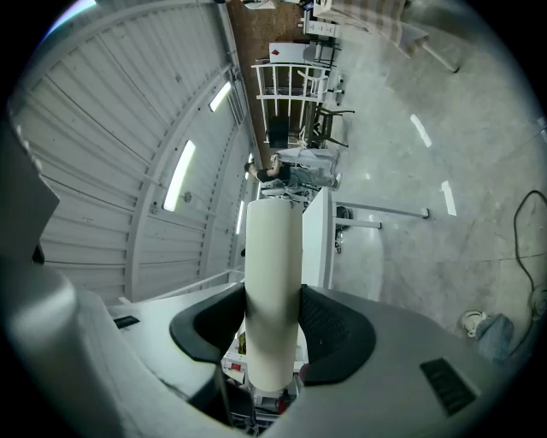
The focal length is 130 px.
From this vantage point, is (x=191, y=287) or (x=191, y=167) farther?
(x=191, y=167)

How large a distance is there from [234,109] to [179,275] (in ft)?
15.91

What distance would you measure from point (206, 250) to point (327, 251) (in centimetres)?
314.5

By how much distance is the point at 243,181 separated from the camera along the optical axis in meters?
5.29

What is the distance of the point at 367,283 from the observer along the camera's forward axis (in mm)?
1058

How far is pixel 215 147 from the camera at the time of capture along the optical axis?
9.856 ft

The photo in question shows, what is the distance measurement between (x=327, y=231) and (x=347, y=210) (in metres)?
1.32

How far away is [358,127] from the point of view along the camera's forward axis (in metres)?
1.34

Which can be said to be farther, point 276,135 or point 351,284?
point 276,135

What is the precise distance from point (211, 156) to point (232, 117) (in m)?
1.83

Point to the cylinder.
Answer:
(274, 275)

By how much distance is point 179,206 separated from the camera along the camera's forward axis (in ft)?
6.87

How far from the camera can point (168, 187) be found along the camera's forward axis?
146.0 cm

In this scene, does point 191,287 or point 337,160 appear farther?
point 337,160

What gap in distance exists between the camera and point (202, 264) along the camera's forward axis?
2848mm

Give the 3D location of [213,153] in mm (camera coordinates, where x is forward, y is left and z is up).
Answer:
(2953, 1579, 1693)

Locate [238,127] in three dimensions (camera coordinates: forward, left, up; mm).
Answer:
(3786, 1235, 3106)

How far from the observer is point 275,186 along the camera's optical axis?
210.8cm
